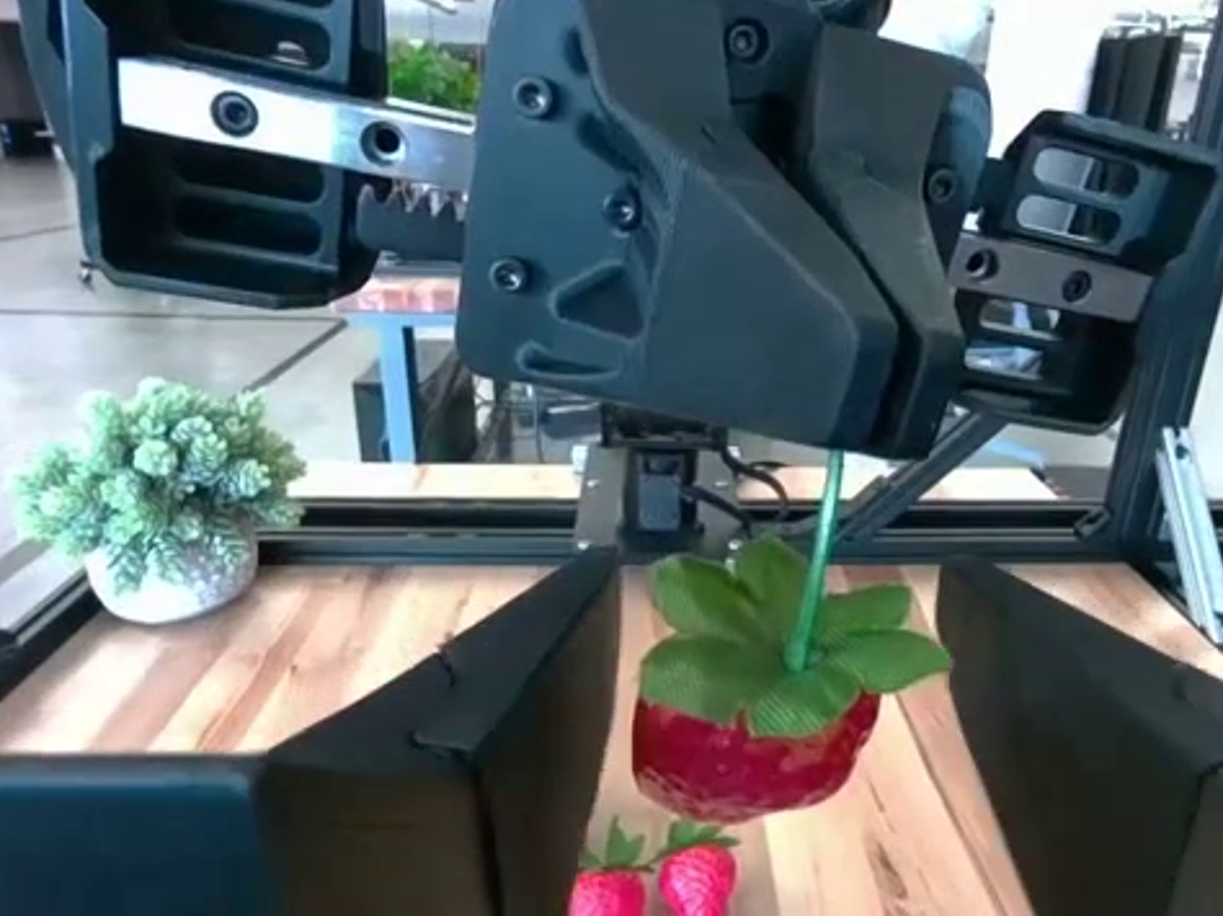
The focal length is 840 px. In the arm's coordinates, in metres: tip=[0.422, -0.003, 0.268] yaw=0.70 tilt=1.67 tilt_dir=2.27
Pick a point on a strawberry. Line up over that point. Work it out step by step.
Strawberry: at (749, 757)
Spot straight below the gripper: (784, 603)
Gap right in the image ≈ -0.004 m
Gap up in the image ≈ 0.000 m
Image right, in the arm's axes = (cos(yaw), sin(yaw)) = (cos(0.70), sin(0.70)) = (0.765, 0.644)
Image up, in the arm's axes = (-sin(yaw), cos(yaw)) = (-0.644, 0.765)
Move = gap right · image right + gap up · image up = -0.004 · (0.765, 0.644) + 0.000 · (-0.644, 0.765) = (-0.003, -0.003) m
New position = tip + move = (0.422, -0.003) + (-0.003, -0.003) = (0.419, -0.006) m
Distance to move = √((-0.003)² + (-0.003)²) = 0.004 m
Lined up before the move (within 0.02 m)? 0.004 < 0.02, so yes
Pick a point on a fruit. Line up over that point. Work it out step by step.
Fruit: at (697, 863)
Spot straight below the gripper: (784, 603)
Gap right in the image ≈ -0.010 m
Gap up in the image ≈ 0.191 m (measured in the arm's xy plane; from this camera angle, the point appears below the landing spot)
Image right, in the arm's axes = (cos(yaw), sin(yaw)) = (cos(0.70), sin(0.70)) = (0.765, 0.644)
Image up, in the arm's axes = (-sin(yaw), cos(yaw)) = (-0.644, 0.765)
Move = gap right · image right + gap up · image up = -0.010 · (0.765, 0.644) + 0.191 · (-0.644, 0.765) = (-0.131, 0.140) m
New position = tip + move = (0.422, -0.003) + (-0.131, 0.140) = (0.291, 0.137) m
Distance to move = √((-0.131)² + 0.140²) = 0.192 m
Lined up before the move (within 0.02 m)? 0.192 ≥ 0.02, so no
